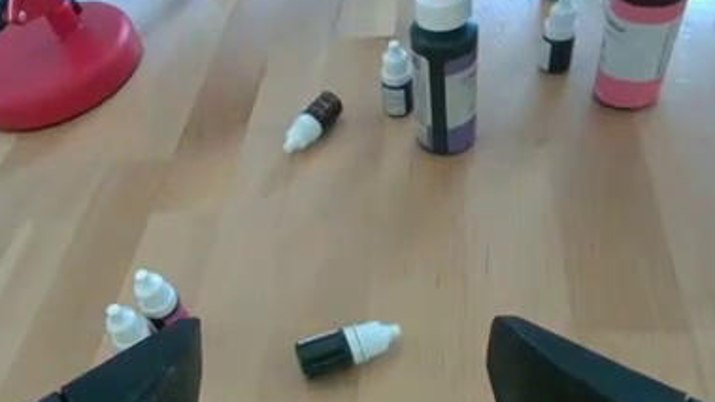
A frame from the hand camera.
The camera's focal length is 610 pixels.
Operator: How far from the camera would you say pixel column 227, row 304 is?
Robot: About 31.5 cm from the camera.
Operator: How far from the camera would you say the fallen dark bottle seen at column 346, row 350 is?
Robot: About 27.3 cm from the camera.
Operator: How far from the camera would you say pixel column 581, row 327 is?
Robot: About 28.7 cm from the camera.
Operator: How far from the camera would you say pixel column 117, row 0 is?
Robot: About 57.3 cm from the camera.
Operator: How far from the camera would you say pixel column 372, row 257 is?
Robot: About 32.7 cm from the camera.
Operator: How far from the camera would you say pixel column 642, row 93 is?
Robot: About 37.1 cm from the camera.
